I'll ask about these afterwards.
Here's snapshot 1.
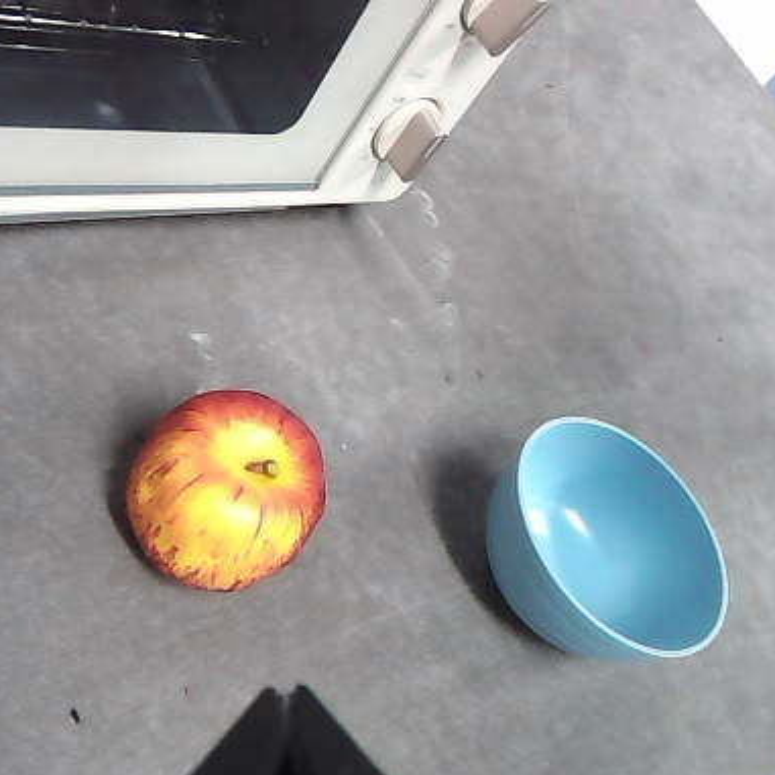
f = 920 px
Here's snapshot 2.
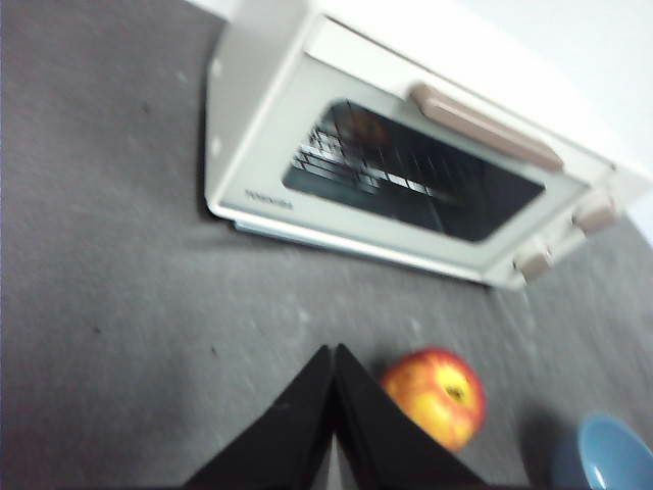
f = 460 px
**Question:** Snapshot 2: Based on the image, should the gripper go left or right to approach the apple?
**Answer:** right

